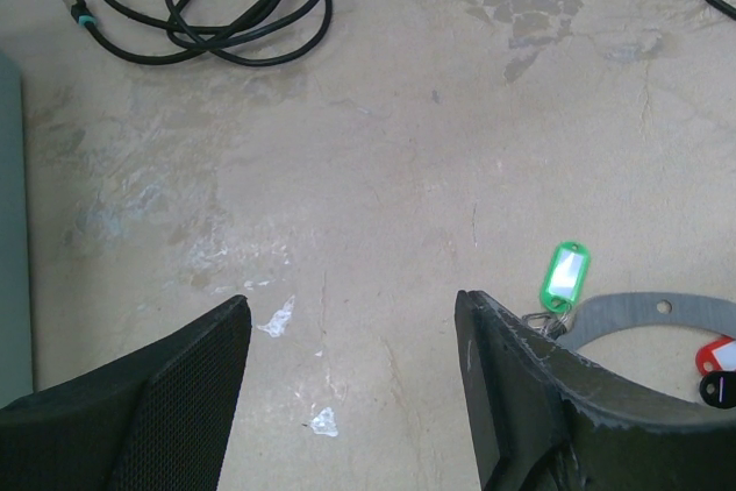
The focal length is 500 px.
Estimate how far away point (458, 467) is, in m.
0.29
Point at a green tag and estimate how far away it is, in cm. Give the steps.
Pixel: (572, 258)
Endpoints: (553, 312), (577, 244)
Size in the image = sqrt((577 - 553)^2 + (312 - 244)^2) = 72 px
Physical size: about 4.7 cm
Depth = focal length * physical size / size in the image = 500 * 4.7 / 72 = 32.6 cm
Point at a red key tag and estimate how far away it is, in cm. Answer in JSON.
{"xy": [726, 354], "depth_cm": 29.7}
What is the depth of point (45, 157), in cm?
37.7
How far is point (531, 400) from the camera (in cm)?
8.6
